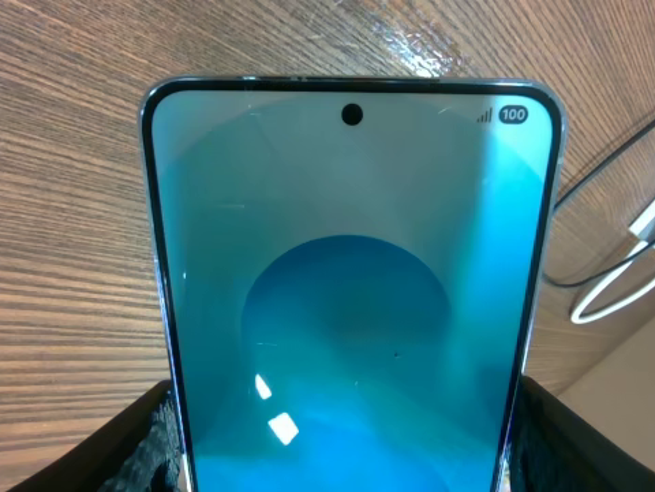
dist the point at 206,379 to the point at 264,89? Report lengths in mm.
55 mm

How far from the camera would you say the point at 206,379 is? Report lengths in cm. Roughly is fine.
9 cm

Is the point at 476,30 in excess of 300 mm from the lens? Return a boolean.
False

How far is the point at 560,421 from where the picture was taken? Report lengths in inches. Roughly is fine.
3 in

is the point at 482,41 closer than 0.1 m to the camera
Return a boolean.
False

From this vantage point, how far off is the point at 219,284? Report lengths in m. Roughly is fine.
0.08 m

